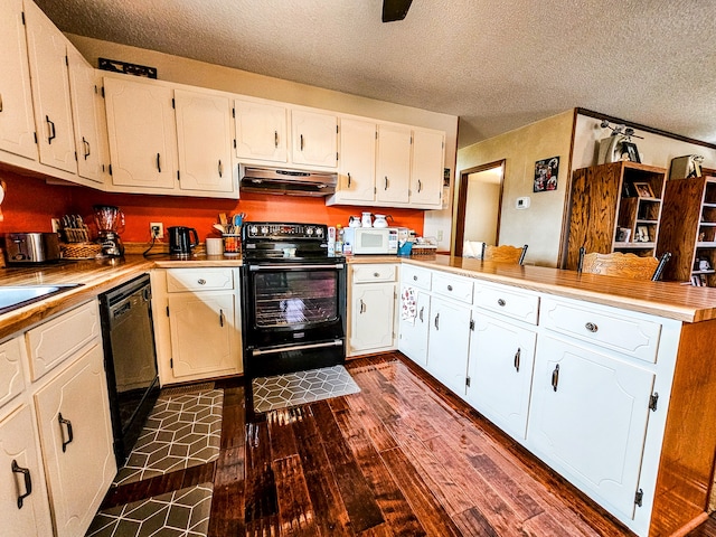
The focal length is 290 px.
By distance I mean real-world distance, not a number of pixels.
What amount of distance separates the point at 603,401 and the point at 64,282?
2.19 metres

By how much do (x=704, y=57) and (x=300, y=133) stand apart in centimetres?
306

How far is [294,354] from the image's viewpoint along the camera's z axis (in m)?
2.27

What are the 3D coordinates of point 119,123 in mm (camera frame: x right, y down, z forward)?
(-1649, -1000, 1999)

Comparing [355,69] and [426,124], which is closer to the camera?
[355,69]

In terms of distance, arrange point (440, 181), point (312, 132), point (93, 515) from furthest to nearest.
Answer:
1. point (440, 181)
2. point (312, 132)
3. point (93, 515)

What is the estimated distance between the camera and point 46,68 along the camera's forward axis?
1.46 m

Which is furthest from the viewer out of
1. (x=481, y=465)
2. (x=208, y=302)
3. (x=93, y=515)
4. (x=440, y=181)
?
(x=440, y=181)

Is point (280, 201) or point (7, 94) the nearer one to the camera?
point (7, 94)

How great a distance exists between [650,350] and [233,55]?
3.04m

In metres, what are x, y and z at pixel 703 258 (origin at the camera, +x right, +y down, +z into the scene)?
(4.73, -0.13, 3.97)

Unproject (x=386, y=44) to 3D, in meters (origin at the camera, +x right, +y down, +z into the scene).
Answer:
(0.20, -1.58, 2.04)

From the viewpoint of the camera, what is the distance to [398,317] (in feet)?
8.67

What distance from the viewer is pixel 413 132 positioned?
9.21 feet

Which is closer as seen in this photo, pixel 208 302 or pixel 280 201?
pixel 208 302

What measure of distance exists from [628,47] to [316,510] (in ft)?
11.1

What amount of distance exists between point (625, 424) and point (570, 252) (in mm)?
2638

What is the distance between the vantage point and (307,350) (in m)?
2.30

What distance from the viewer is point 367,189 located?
8.89 ft

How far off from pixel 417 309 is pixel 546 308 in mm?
1086

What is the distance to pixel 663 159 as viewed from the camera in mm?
3744

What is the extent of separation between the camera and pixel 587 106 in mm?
2979

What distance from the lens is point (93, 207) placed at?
2.15 m
